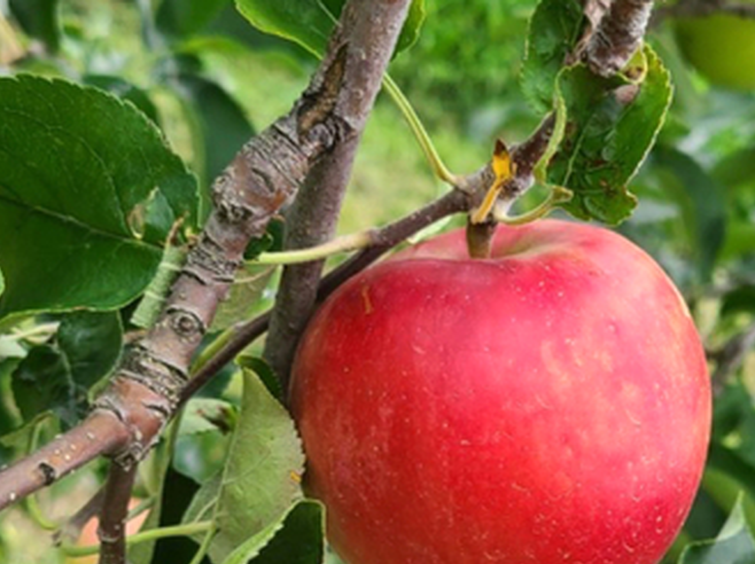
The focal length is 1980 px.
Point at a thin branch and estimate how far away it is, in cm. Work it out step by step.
Pixel: (327, 283)
Edges: (180, 393), (460, 191)
Apparent size = √((460 − 180)² + (393 − 191)²) = 345 px
True size ≈ 6.4 cm
Distance from the camera = focal length × true size / apparent size = 1980 × 6.4 / 345 = 36.7 cm
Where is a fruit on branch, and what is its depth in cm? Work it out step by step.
Pixel: (503, 423)
Edges: (329, 523), (687, 317)
Apparent size = √((687 − 329)² + (523 − 317)²) = 413 px
True size ≈ 7.5 cm
Distance from the camera = focal length × true size / apparent size = 1980 × 7.5 / 413 = 36.0 cm
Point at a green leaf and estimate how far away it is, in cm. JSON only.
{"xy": [63, 189], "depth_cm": 36.0}
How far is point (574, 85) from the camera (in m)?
0.331
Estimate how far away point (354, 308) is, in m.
0.361
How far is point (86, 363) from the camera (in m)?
0.408
